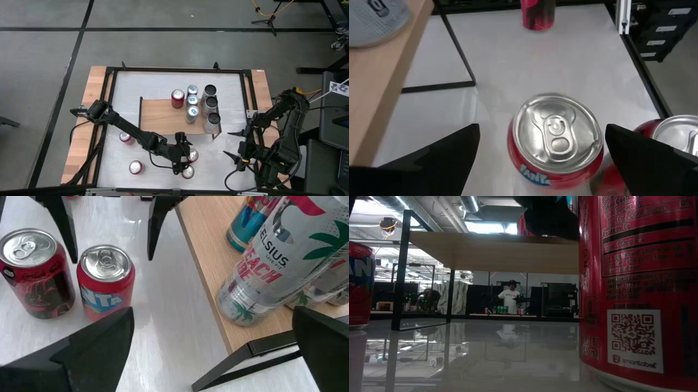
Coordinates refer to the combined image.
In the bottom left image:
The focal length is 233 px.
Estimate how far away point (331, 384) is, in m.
0.08
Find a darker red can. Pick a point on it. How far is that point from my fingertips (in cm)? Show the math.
Where the fingertips would meet: pixel (217, 317), depth ≈ 10.9 cm
Darker red can: pixel (34, 273), depth ≈ 24.0 cm
Ahead = object depth - fingertip depth = 24.0 - 10.9 = 13.1 cm
Right of the fingertips ≈ -17.7 cm
Down from the fingertips ≈ -2.2 cm
Distance = sqrt(ahead^2 + right^2 + down^2) = sqrt(13.1^2 + (-17.7)^2 + (-2.2)^2) = 22.1 cm
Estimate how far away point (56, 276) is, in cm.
26.1
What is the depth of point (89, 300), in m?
0.28
